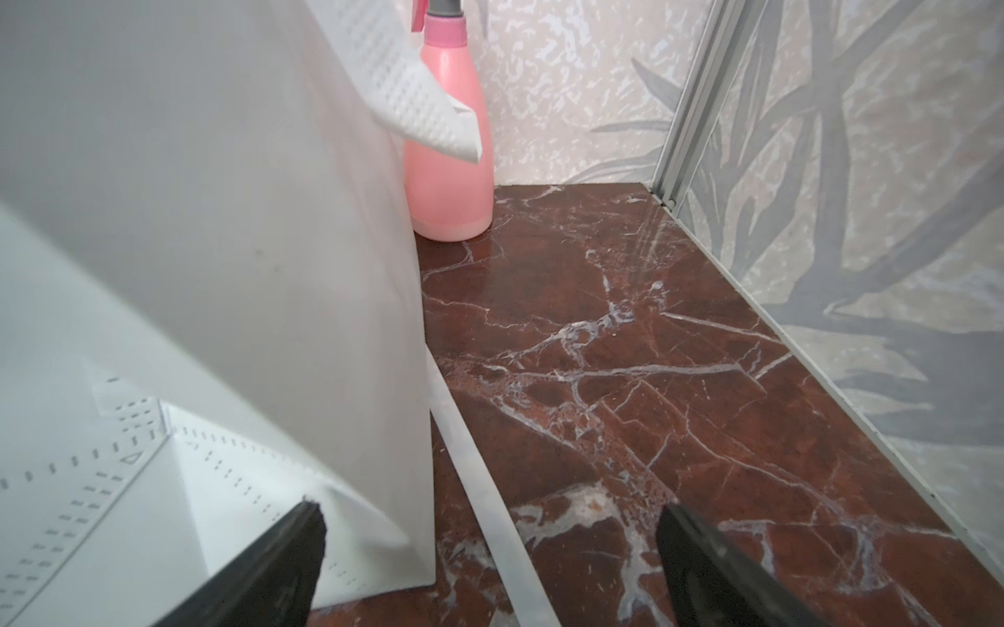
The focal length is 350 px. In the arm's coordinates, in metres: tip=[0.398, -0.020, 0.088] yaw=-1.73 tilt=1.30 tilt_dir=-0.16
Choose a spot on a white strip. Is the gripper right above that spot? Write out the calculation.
White strip: pixel (531, 606)
Where the gripper would land: (489, 596)
Offset right in the image ~ 0.018 m
Offset up in the image ~ -0.002 m
Image right, in the arm's axes = (cos(yaw), sin(yaw)) = (cos(-1.73), sin(-1.73)) = (-0.159, -0.987)
Image up, in the arm's axes = (-sin(yaw), cos(yaw)) = (0.987, -0.159)
Move = offset right * image right + offset up * image up = 0.018 * (-0.159, -0.987) + (-0.002) * (0.987, -0.159) = (-0.005, -0.017) m
Target = tip + move = (0.398, -0.020) + (-0.005, -0.017) = (0.393, -0.037) m
Distance to move = sqrt((-0.005)**2 + (-0.017)**2) = 0.018 m
Lined up (within 0.02 m)? 0.018 < 0.02, so yes
